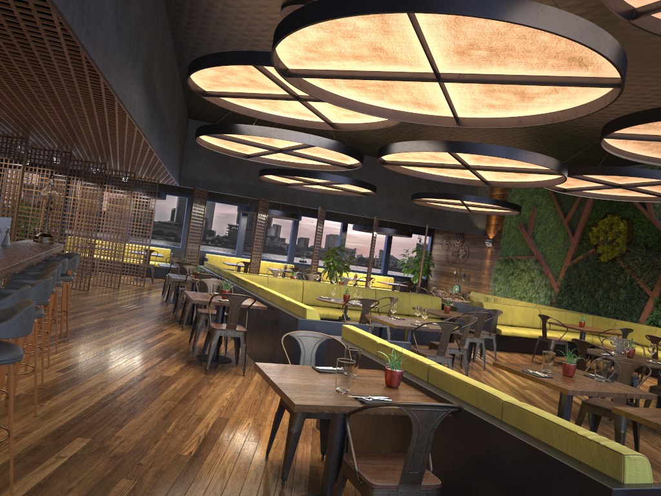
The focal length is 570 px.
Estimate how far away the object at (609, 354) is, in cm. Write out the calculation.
Edges: (596, 354), (620, 355)
Real size ~ 27.9 cm
Size in pixels = sqrt((620 - 596)**2 + (355 - 354)**2) = 24 px
Depth = focal length * real size / size in pixels = 570 * 27.9 / 24 = 662.6 cm
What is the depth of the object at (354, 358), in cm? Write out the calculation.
Edges: (356, 347), (353, 378)
Real size ~ 19.4 cm
Size in pixels = sqrt((356 - 353)**2 + (378 - 347)**2) = 31 px
Depth = focal length * real size / size in pixels = 570 * 19.4 / 31 = 356.7 cm
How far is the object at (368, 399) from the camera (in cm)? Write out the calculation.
Edges: (355, 399), (392, 400)
Real size ~ 19.5 cm
Size in pixels = sqrt((392 - 355)**2 + (400 - 399)**2) = 37 px
Depth = focal length * real size / size in pixels = 570 * 19.5 / 37 = 300.4 cm
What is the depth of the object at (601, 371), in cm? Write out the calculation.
Edges: (603, 358), (600, 382)
Real size ~ 19.3 cm
Size in pixels = sqrt((603 - 600)**2 + (382 - 358)**2) = 24 px
Depth = focal length * real size / size in pixels = 570 * 19.3 / 24 = 458.4 cm
